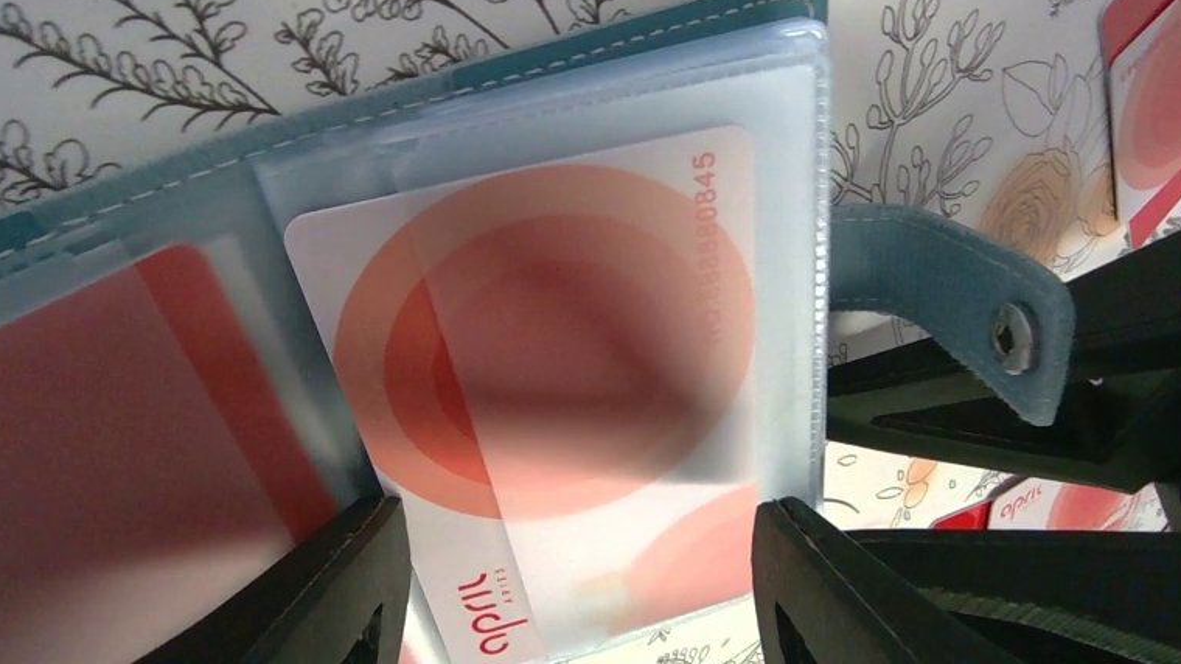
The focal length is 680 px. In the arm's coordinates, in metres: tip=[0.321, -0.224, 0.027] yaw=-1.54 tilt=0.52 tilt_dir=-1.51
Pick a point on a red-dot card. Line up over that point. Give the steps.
Red-dot card: pixel (532, 369)
Spot straight below the gripper: (569, 512)
Error right in the image ≈ -0.004 m
Error up in the image ≈ 0.026 m
Image right, in the arm's axes = (cos(yaw), sin(yaw)) = (cos(-1.54), sin(-1.54)) = (0.031, -1.000)
Image up, in the arm's axes = (-sin(yaw), cos(yaw)) = (1.000, 0.031)
Move = error right × image right + error up × image up = -0.004 × (0.031, -1.000) + 0.026 × (1.000, 0.031) = (0.026, 0.005) m
Target = tip + move = (0.321, -0.224) + (0.026, 0.005) = (0.347, -0.219) m
Length of the move = √(0.026² + 0.005²) = 0.026 m
Lined up before the move (within 0.02 m)? 0.026 ≥ 0.02, so no
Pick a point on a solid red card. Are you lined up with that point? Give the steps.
Solid red card: pixel (81, 433)
Spot straight below the gripper: (569, 512)
Error right in the image ≈ -0.054 m
Error up in the image ≈ 0.028 m
Image right, in the arm's axes = (cos(yaw), sin(yaw)) = (cos(-1.54), sin(-1.54)) = (0.031, -1.000)
Image up, in the arm's axes = (-sin(yaw), cos(yaw)) = (1.000, 0.031)
Move = error right × image right + error up × image up = -0.054 × (0.031, -1.000) + 0.028 × (1.000, 0.031) = (0.026, 0.055) m
Target = tip + move = (0.321, -0.224) + (0.026, 0.055) = (0.347, -0.169) m
Length of the move = √(0.026² + 0.055²) = 0.061 m
Lined up (within 0.02 m)? 0.061 ≥ 0.02, so no
